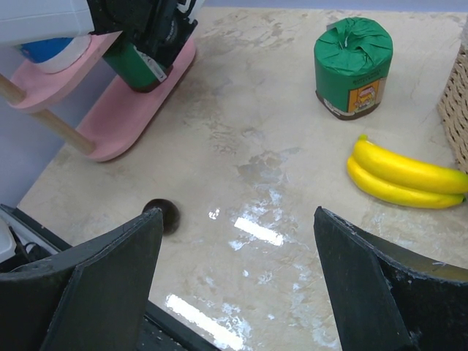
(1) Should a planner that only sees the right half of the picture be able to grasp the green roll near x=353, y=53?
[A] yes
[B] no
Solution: A
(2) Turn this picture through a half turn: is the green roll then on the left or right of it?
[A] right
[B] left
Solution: B
